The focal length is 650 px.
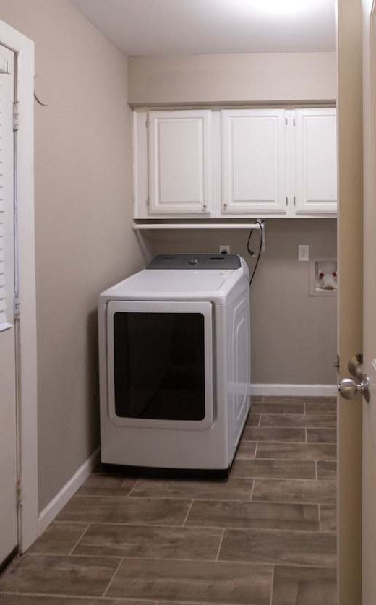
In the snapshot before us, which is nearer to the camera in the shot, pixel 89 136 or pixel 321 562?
pixel 321 562

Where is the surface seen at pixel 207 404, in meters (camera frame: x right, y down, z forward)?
(0.09, 0.48, 3.05)

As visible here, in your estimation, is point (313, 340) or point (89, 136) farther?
point (313, 340)

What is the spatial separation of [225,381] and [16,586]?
4.24 feet

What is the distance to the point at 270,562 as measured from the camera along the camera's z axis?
2.36 meters

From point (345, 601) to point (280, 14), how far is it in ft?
8.50

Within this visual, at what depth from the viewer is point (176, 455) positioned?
123 inches

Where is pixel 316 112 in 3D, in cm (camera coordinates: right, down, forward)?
(79, -117, 394)

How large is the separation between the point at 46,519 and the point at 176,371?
87 cm

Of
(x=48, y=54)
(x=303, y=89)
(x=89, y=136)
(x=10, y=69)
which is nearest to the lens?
(x=10, y=69)

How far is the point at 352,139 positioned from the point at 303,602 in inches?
57.8

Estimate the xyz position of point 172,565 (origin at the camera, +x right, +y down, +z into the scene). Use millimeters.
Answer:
(-56, 953, 2359)

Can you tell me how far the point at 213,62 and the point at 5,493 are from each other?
276 cm

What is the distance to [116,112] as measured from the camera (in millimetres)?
3691

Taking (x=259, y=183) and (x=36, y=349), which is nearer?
(x=36, y=349)

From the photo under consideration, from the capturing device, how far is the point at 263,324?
4.46 meters

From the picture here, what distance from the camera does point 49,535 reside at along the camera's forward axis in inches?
102

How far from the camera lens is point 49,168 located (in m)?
2.67

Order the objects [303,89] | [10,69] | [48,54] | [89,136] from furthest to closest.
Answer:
[303,89] > [89,136] > [48,54] > [10,69]

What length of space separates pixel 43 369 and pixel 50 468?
430mm

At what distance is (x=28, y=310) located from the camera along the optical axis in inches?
95.6

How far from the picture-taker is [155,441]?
3.14 m

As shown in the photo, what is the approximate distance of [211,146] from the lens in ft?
13.2
